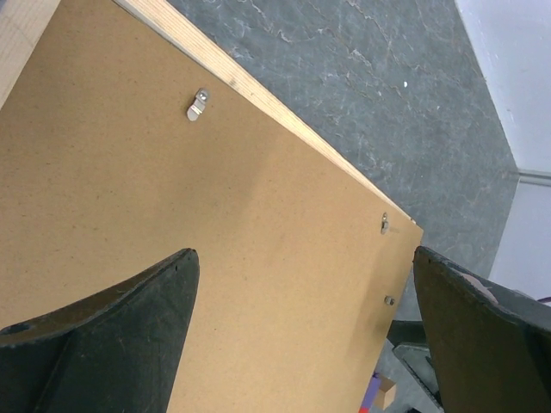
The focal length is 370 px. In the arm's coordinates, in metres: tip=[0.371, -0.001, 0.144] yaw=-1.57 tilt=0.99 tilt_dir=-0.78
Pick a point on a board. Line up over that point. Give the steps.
Board: pixel (153, 197)
Going straight down, the gripper lands at: (156, 204)
Gap right in the image ≈ 0.000 m
Gap up in the image ≈ 0.005 m
Image right, in the arm's axes = (cos(yaw), sin(yaw)) = (cos(-1.57), sin(-1.57)) = (0.001, -1.000)
Image up, in the arm's axes = (-sin(yaw), cos(yaw)) = (1.000, 0.001)
Move = gap right * image right + gap up * image up = 0.000 * (0.001, -1.000) + 0.005 * (1.000, 0.001) = (0.005, 0.000) m
New position = tip + move = (0.371, -0.001) + (0.005, 0.000) = (0.376, -0.001) m
Distance to move = sqrt(0.005^2 + 0.000^2) = 0.005 m
Lined up before moving (within 0.02 m)? 0.005 < 0.02, so yes
